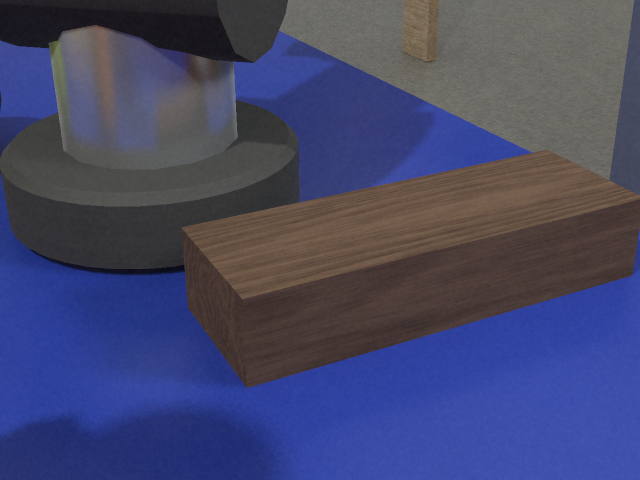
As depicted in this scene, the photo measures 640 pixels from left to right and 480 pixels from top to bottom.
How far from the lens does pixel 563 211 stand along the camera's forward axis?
34.3 cm

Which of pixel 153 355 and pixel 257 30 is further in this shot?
pixel 257 30

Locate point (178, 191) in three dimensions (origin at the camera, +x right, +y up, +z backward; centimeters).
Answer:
(-5.4, 1.9, -36.1)

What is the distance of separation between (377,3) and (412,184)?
403.7 cm

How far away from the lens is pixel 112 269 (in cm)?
37.0

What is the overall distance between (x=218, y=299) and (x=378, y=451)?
75 mm

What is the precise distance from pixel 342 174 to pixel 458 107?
2.544 m

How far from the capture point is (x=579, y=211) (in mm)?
343

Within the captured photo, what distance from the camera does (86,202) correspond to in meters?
0.358

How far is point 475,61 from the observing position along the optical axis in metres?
3.402

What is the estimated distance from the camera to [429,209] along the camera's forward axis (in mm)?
346

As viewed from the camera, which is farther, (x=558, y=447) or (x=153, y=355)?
(x=153, y=355)

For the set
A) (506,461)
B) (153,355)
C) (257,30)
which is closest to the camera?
(506,461)

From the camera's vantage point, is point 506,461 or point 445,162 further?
point 445,162

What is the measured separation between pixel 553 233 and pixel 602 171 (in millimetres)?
2234

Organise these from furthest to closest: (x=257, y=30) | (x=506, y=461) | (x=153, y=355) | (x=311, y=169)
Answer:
(x=311, y=169)
(x=257, y=30)
(x=153, y=355)
(x=506, y=461)

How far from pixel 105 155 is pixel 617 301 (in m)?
0.207

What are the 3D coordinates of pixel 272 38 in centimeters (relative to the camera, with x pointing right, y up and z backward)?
(-2.0, 8.4, -39.0)

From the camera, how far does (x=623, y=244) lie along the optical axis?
35.8 cm

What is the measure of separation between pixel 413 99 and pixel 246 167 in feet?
0.700

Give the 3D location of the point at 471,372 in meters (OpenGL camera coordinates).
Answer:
(0.050, -0.044, -0.310)

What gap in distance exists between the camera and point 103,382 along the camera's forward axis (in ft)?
1.008

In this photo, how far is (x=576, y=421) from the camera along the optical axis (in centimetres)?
28.7
